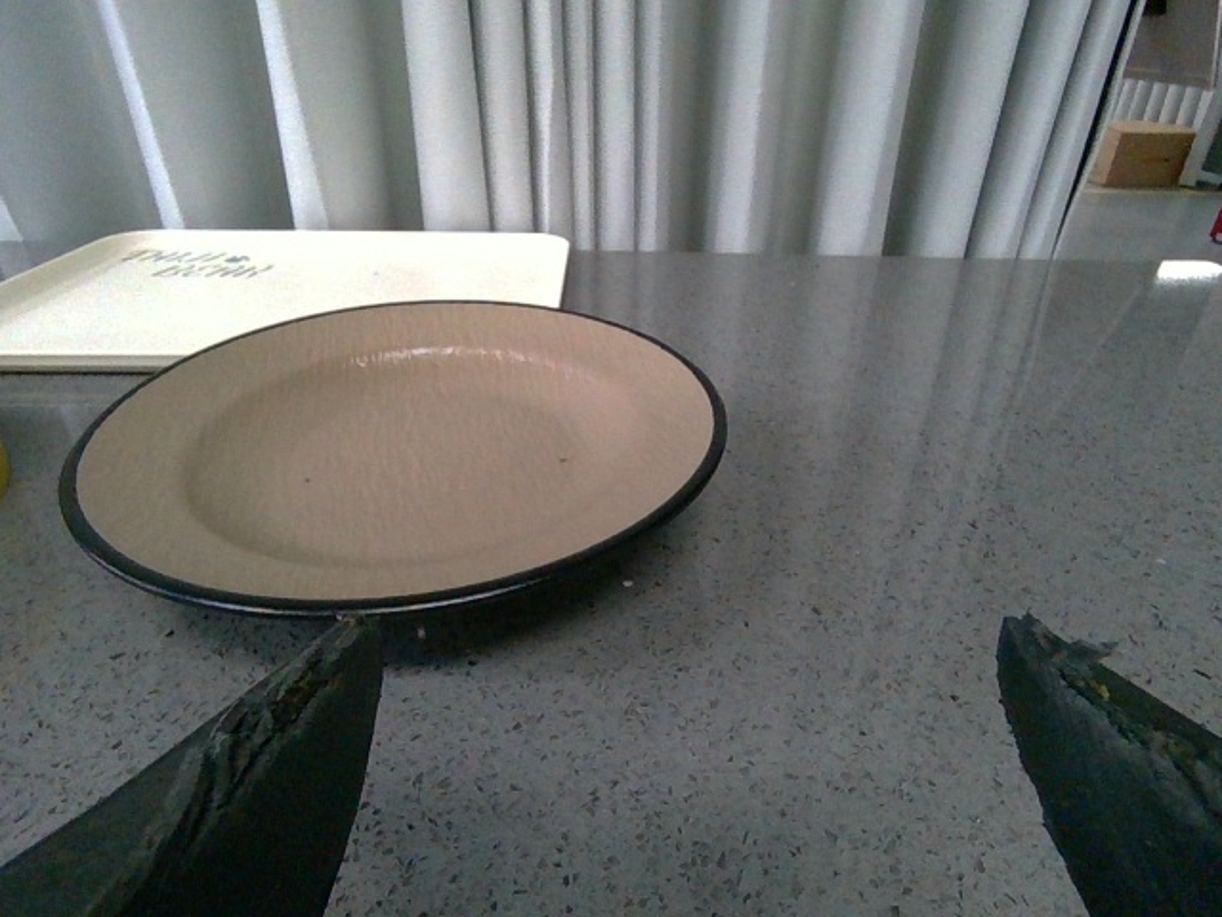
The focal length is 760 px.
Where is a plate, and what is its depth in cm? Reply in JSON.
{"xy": [401, 457], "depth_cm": 30.6}
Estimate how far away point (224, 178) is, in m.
0.669
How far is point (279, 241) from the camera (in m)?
0.655
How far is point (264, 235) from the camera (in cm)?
66.5
